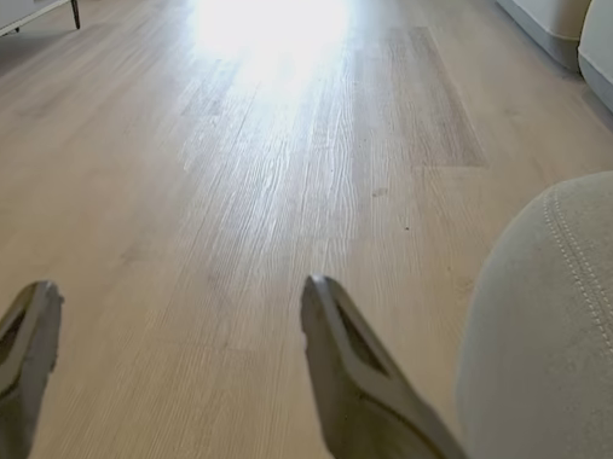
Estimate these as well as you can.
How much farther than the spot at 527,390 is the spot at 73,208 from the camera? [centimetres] 70 cm
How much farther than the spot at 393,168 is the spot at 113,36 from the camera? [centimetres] 102 cm
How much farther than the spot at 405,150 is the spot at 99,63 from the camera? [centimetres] 66 cm
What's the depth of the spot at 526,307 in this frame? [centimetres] 48 cm
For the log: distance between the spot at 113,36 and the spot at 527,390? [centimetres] 225 cm
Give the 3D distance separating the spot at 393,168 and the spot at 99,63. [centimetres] 124 cm
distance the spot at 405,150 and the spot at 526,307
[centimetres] 90 cm
